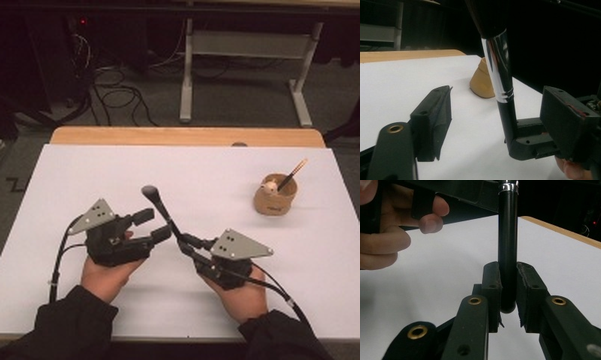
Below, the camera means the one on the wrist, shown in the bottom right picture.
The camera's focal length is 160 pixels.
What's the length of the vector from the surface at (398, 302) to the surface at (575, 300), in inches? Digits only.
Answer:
9.7
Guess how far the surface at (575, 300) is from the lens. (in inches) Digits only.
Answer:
8.9
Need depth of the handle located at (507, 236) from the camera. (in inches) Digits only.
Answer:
3.3
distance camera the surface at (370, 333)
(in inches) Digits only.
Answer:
7.4
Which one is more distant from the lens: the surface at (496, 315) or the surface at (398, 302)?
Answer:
surface at (398, 302)
